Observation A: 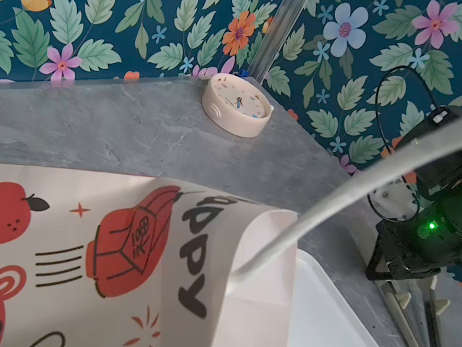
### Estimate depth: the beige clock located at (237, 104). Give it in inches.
Estimated at 24.9 inches.

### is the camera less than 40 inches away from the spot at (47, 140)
Yes.

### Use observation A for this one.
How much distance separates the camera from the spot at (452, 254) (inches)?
It's roughly 15.8 inches from the lens.

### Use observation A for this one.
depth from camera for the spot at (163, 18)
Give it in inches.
The spot at (163, 18) sits about 23.4 inches away.

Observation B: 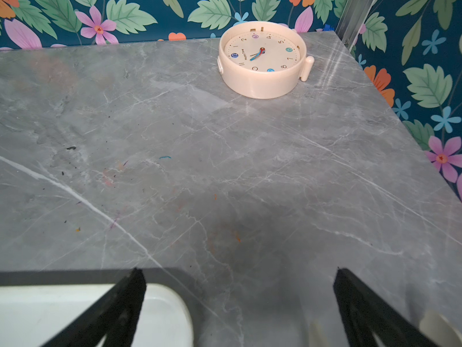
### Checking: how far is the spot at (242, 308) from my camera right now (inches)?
The camera is 6.2 inches from the spot at (242, 308).

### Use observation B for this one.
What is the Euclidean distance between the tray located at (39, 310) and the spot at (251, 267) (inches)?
Roughly 6.5 inches in a straight line.

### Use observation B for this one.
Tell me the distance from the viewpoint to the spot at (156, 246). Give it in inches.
Roughly 7.1 inches from the viewpoint.

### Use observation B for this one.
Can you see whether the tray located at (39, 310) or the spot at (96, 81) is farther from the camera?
It would be the spot at (96, 81).

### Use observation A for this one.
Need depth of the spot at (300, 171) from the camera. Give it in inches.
Close to 25.1 inches.

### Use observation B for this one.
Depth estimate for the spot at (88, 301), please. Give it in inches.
Its depth is about 6.2 inches.

